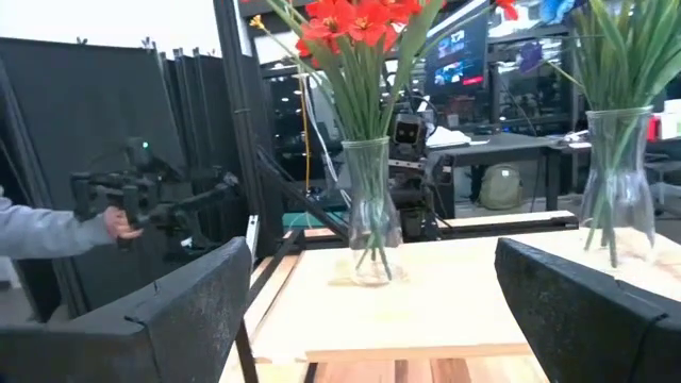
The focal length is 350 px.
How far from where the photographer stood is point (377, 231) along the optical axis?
333 mm

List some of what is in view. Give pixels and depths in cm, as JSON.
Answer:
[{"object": "red-flower vase", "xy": [369, 214], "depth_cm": 33.0}]

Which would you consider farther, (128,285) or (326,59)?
(128,285)

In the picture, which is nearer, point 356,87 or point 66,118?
point 356,87

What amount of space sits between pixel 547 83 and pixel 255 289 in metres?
3.92

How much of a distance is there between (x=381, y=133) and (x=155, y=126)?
2.51m

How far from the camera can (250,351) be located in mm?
261

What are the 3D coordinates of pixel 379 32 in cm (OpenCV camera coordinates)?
(2.1, -10.5, 22.5)

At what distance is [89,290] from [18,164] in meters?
0.83

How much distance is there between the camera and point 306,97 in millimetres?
3517

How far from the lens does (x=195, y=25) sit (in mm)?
2737

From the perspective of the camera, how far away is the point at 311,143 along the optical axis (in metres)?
3.64

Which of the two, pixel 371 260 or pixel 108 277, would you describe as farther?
pixel 108 277

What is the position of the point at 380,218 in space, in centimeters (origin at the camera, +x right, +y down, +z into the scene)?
(3.2, 2.7, 33.1)

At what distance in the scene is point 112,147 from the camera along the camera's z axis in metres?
2.14

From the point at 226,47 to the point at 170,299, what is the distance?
0.80 meters

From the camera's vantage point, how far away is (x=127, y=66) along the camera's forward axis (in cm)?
220.0

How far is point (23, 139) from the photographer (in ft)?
5.88
